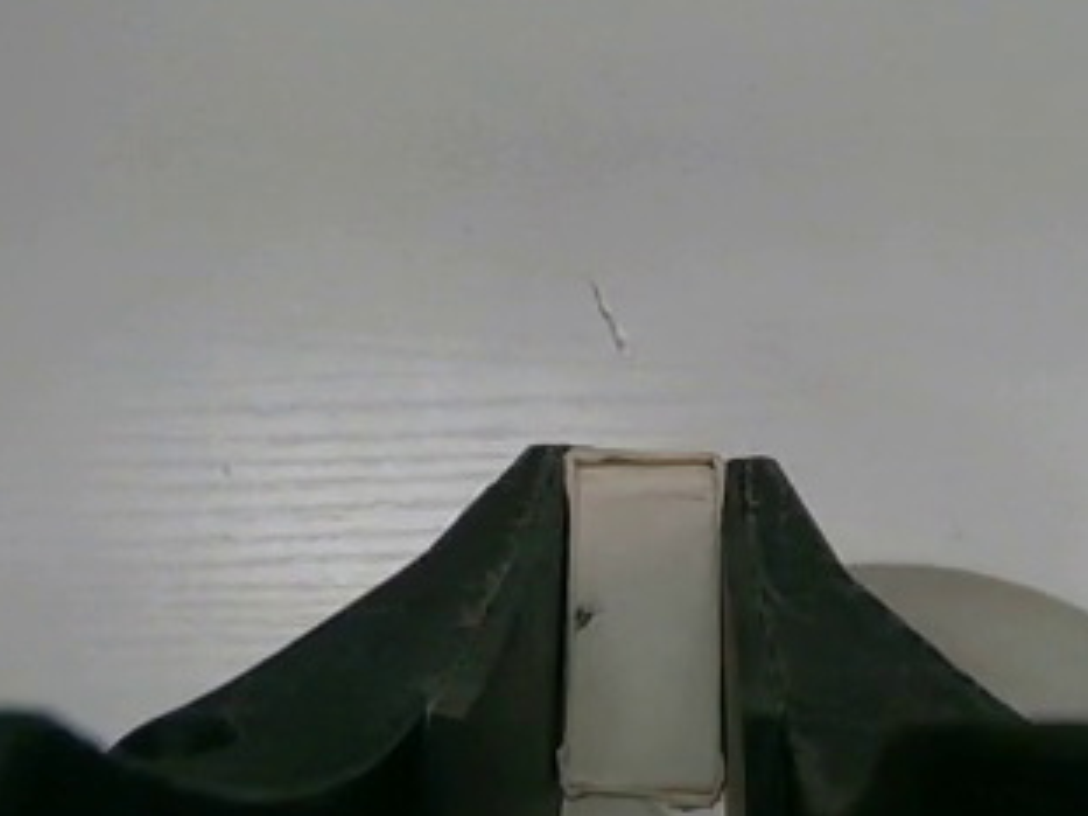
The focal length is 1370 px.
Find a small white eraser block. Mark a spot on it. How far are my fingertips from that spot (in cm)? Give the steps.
Where the fingertips would meet: at (645, 482), depth ~ 14.9 cm
Small white eraser block: at (645, 698), depth ~ 12.3 cm
Ahead = object depth - fingertip depth = 12.3 - 14.9 = -2.6 cm
Right of the fingertips ~ 0.1 cm
Down from the fingertips ~ 1.7 cm
Straight-line distance = sqrt(ahead**2 + right**2 + down**2) = sqrt((-2.6)**2 + 0.1**2 + 1.7**2) = 3.1 cm
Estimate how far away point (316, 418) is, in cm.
28.7
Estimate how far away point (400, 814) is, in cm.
6.2
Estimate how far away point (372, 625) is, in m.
0.095
